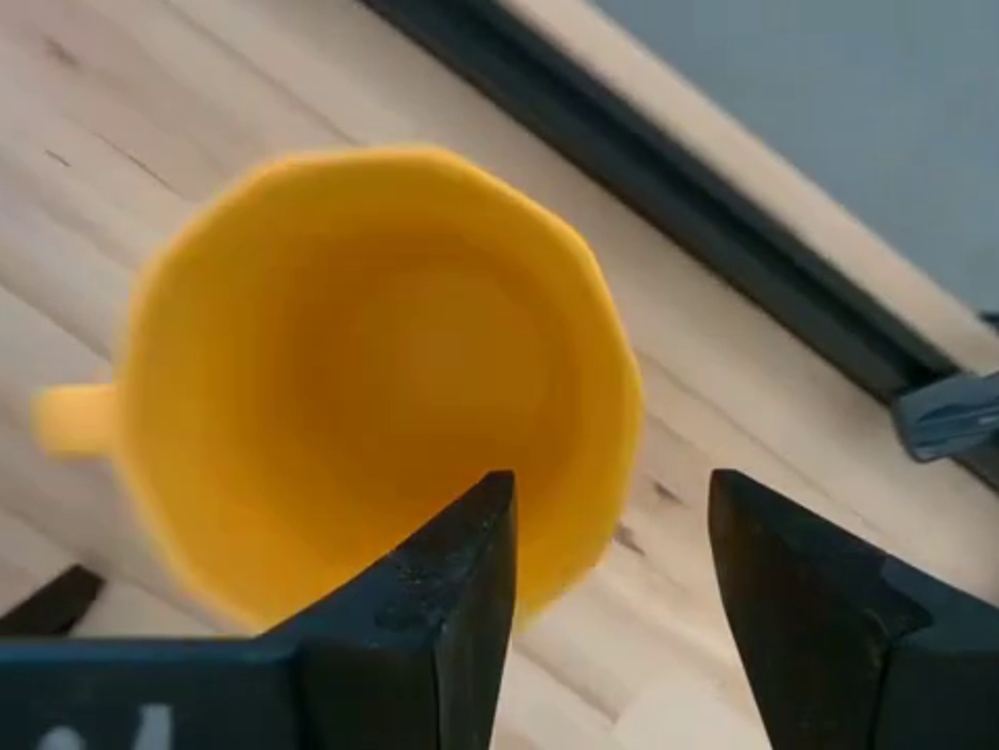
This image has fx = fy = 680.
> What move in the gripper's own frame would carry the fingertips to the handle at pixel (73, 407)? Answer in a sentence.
10.4 centimetres to the left, 0.4 centimetres up and 2.4 centimetres forward to get there.
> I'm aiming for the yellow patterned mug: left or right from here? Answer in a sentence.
It's left for the yellow patterned mug.
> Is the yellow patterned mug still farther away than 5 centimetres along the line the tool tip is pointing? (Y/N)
Y
